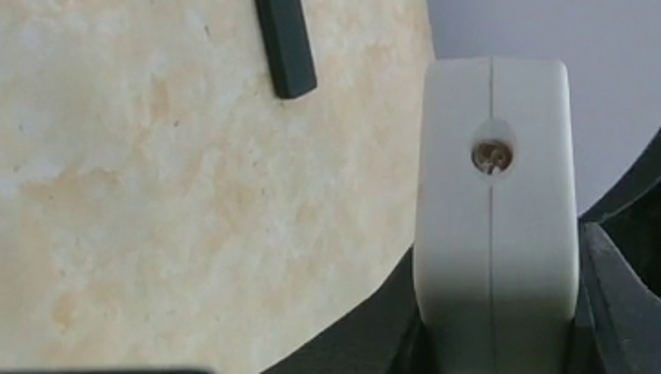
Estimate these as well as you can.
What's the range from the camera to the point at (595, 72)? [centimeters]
78.3 centimeters.

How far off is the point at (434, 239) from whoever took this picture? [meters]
0.100 meters.

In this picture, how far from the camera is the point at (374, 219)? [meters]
0.633 meters.

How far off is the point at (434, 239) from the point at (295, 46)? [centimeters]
42.4 centimeters.

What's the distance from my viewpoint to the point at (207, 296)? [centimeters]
43.9 centimeters.

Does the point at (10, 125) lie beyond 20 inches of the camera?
No.

